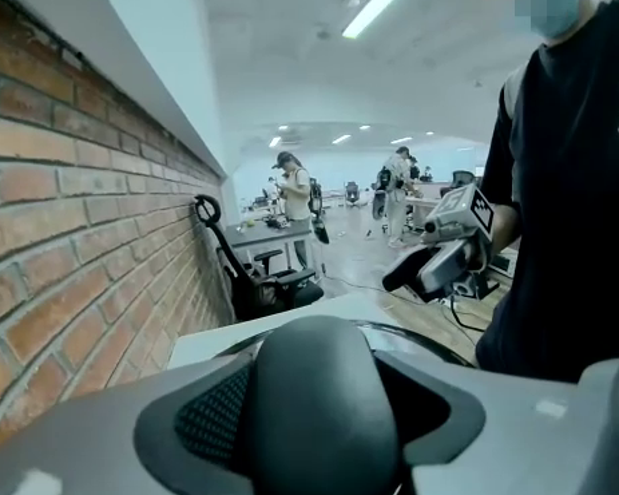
sensor-to-point column 432, row 139 distance (feet) ... 13.5
point column 203, row 181 z distance from camera (feet) ... 4.9
camera range to point column 357, row 333 (feet) ... 0.3
point column 243, row 83 or point column 473, row 150 in front ... point column 243, row 83
lens-to-point column 392, row 252 distance (feet) ... 10.3
sensor-to-point column 380, row 245 distance (feet) ... 11.3
